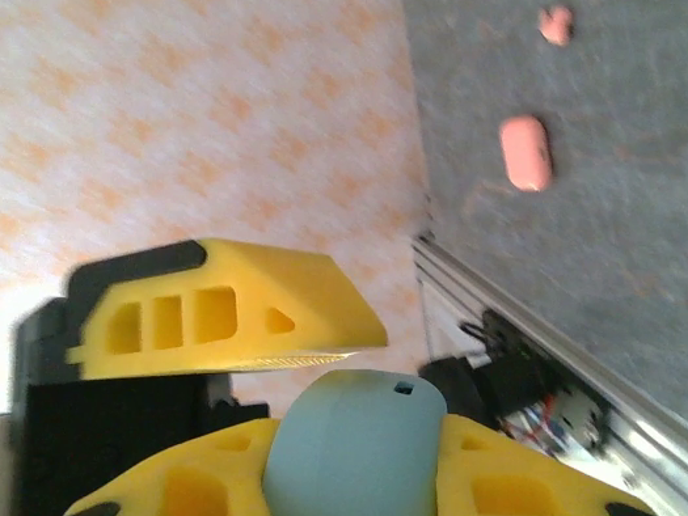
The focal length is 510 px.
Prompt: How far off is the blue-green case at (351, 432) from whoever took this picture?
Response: Roughly 7.3 cm from the viewpoint.

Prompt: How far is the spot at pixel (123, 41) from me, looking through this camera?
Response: It's about 59.5 cm away.

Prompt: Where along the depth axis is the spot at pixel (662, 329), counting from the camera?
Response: I'd say 35.3 cm.

